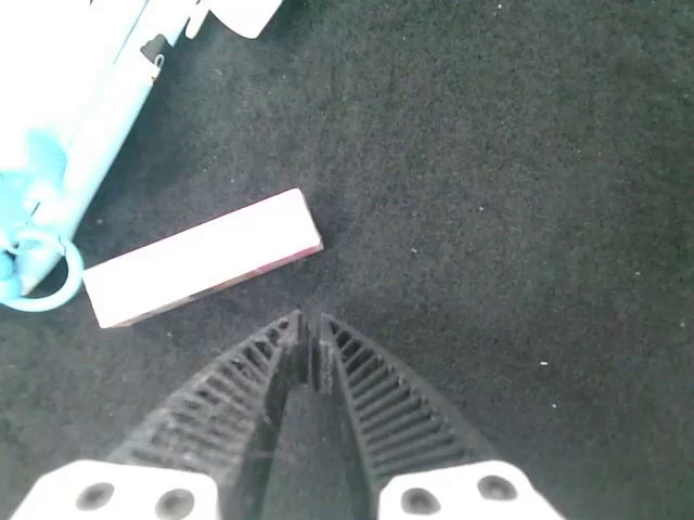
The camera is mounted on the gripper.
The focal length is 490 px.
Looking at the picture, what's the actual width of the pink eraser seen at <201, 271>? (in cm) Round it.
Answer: About 2cm.
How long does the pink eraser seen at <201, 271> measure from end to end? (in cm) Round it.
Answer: About 8cm.
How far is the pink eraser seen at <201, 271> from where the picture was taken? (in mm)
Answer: About 158mm.
